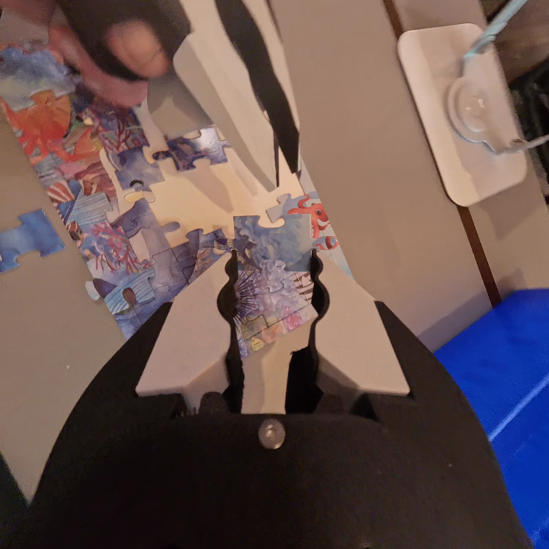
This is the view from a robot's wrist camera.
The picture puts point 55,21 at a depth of 10.1 cm.
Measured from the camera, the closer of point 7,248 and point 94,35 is point 94,35.
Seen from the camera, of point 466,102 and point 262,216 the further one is point 466,102.
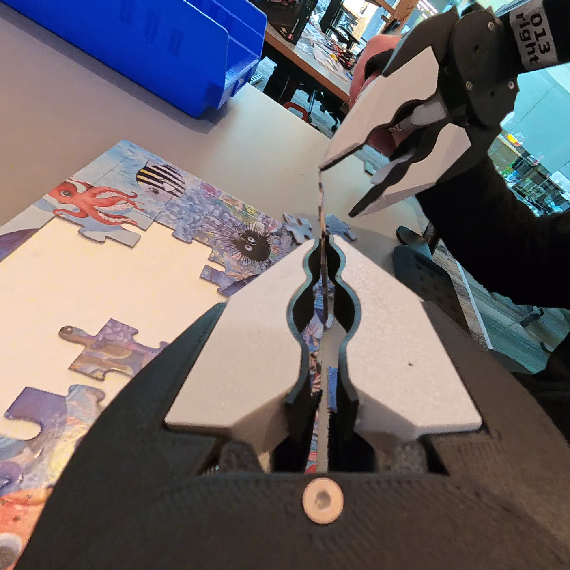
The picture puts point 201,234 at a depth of 27.9 cm.
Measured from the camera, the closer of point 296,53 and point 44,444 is point 44,444.
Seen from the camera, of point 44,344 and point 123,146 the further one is point 123,146.
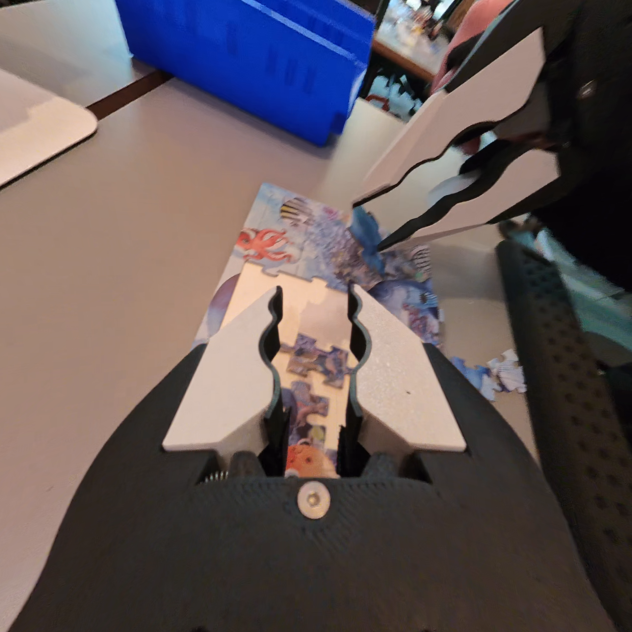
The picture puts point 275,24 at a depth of 27.5 cm.
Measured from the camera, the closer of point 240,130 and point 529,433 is point 529,433.
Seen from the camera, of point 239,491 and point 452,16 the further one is point 452,16.
